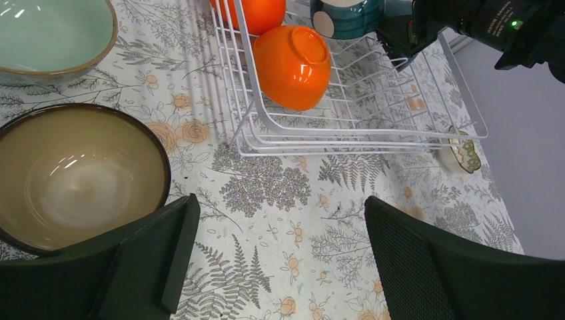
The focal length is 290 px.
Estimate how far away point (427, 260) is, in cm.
8.3
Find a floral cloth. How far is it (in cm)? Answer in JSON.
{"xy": [283, 266], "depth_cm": 31.4}
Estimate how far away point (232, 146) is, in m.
0.336
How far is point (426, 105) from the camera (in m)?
0.614
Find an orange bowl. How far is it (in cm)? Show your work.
Pixel: (291, 51)
Edges: (287, 25), (299, 110)
Size in the image = √((299 − 287)² + (110 − 25)²) = 86 px
Physical size ≈ 10.2 cm
Distance from the camera = focal length × physical size ÷ size in the image = 290 × 10.2 ÷ 86 = 34.4 cm
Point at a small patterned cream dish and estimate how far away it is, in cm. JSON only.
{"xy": [460, 159], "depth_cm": 58.0}
